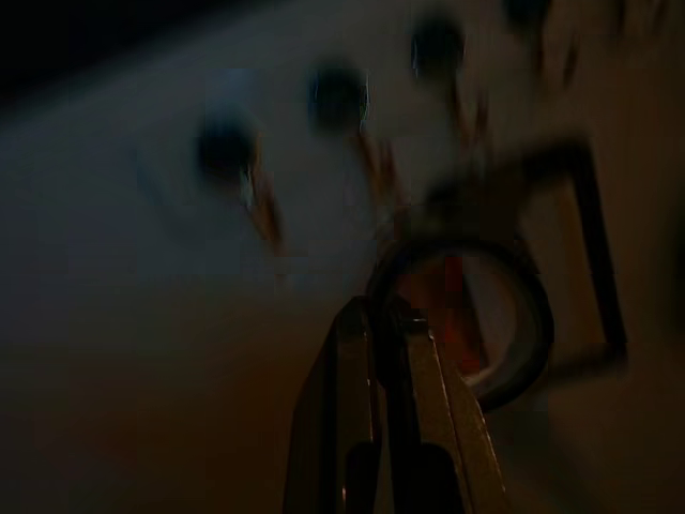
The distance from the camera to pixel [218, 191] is 15.5 cm.
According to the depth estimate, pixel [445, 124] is 17.0 cm from the camera.
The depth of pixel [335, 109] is 16.0 cm.
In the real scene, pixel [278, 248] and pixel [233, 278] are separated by 2.0 cm, point to point.
